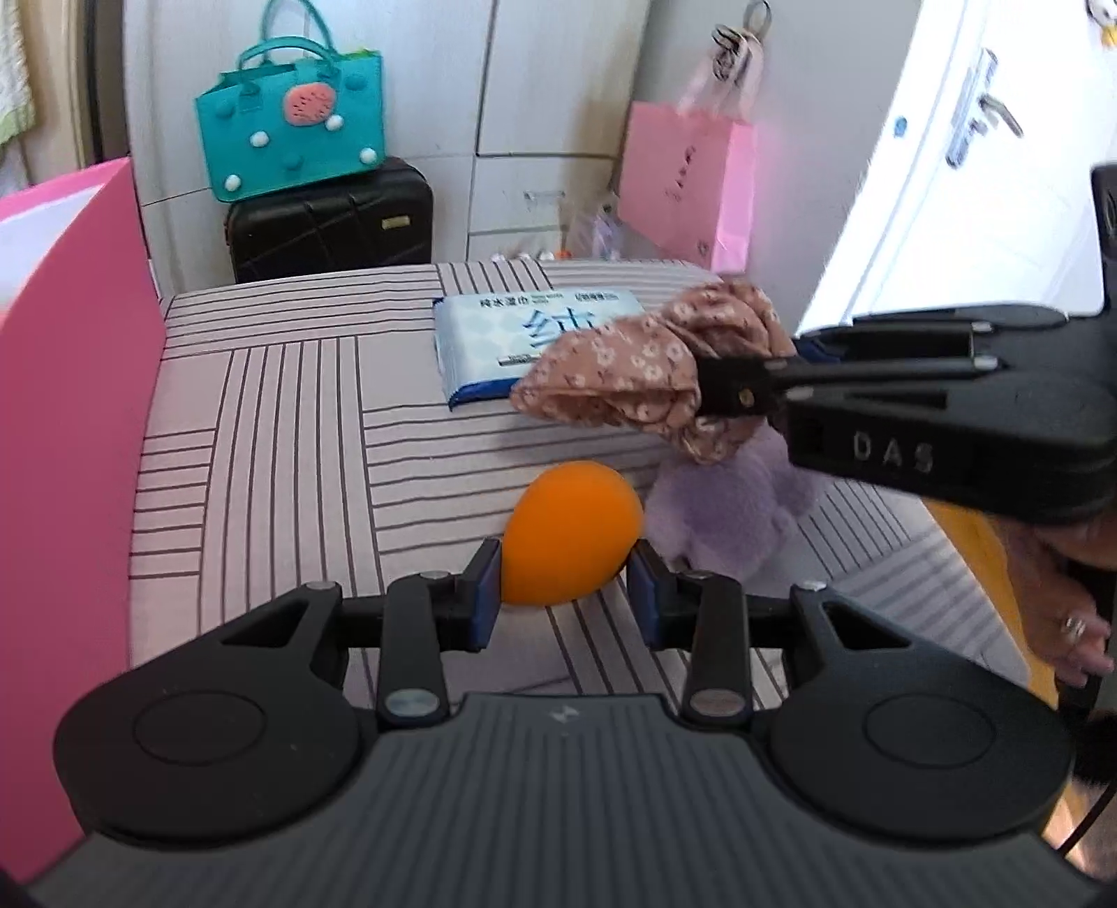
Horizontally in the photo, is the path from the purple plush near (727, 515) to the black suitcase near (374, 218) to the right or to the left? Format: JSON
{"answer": "left"}
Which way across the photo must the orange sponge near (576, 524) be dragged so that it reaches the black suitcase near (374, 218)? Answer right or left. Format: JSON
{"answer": "left"}
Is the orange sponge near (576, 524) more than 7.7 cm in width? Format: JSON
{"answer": false}
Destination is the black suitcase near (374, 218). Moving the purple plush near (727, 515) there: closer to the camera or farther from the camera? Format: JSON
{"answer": "farther"}
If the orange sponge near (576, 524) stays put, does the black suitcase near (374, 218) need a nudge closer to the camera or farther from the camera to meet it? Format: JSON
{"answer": "closer"}
